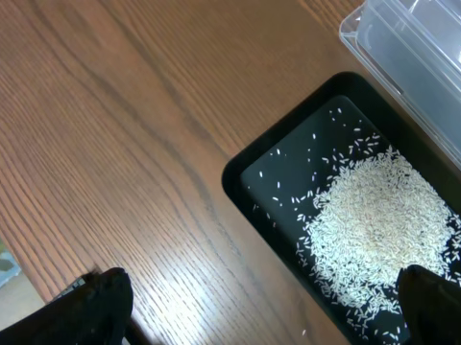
Query: distance camera the black tray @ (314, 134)
Roughly is fine.
Result: About 14 inches.
Query: Left or right of the gripper: the black tray?
Result: Right.
